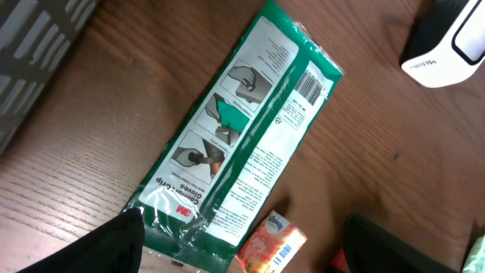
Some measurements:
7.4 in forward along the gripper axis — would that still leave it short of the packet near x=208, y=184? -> no
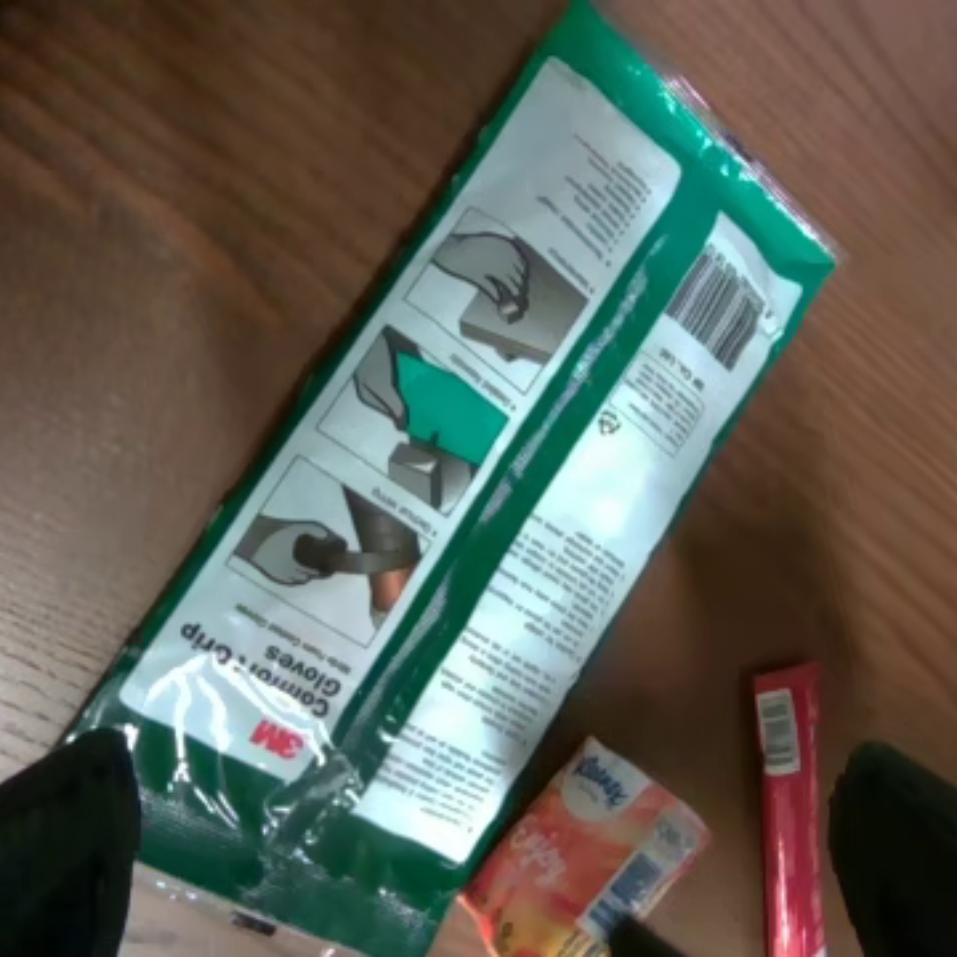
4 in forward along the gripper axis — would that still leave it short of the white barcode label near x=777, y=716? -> yes
